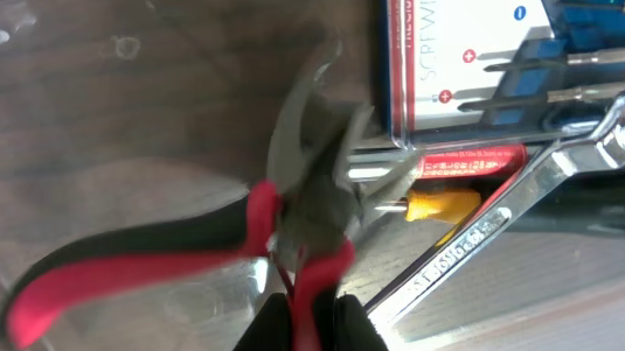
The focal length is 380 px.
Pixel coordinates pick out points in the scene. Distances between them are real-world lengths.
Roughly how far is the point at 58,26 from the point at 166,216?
0.06 m

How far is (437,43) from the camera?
0.357ft

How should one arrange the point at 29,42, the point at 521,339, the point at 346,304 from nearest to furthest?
the point at 346,304, the point at 29,42, the point at 521,339

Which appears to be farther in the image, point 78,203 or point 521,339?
point 521,339

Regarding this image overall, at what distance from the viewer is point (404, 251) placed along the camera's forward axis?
14.0cm

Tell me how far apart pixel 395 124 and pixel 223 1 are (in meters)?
0.06

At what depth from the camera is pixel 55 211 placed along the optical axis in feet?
0.40

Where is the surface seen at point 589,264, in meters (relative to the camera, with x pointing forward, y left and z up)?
(0.151, -0.113, -0.036)

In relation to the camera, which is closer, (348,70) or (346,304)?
(346,304)

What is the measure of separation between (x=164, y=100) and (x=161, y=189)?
0.03 meters

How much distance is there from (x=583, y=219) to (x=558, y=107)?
3.7 centimetres

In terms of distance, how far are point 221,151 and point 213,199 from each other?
0.02 m

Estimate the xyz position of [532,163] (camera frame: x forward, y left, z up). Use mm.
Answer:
(109, -64, 3)

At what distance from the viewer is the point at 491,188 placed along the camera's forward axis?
11.9 cm

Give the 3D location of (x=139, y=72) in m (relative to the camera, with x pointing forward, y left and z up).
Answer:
(0.111, 0.050, 0.030)

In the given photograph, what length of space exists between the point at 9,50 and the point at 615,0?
17.1 centimetres

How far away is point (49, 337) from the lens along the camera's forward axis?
136 millimetres

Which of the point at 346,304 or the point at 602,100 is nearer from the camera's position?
the point at 346,304

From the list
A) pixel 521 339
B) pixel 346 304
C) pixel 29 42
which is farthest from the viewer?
pixel 521 339

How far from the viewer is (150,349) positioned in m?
0.14

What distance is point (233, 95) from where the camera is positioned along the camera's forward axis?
0.378 ft

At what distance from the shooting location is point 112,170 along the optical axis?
119mm

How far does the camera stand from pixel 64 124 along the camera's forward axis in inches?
4.45
